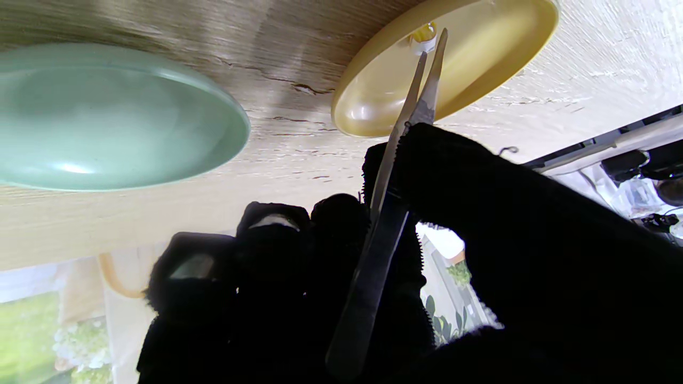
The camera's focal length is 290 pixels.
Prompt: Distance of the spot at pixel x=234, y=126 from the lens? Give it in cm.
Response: I'd say 12.9 cm.

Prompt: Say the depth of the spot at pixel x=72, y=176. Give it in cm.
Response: Roughly 13.1 cm from the viewpoint.

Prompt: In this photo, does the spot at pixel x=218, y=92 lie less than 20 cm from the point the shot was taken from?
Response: Yes

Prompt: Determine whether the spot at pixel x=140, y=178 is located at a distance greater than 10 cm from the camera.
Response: Yes

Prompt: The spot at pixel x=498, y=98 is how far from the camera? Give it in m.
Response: Looks like 0.229 m.

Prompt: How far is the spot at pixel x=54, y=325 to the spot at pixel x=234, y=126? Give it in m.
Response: roughly 0.429 m

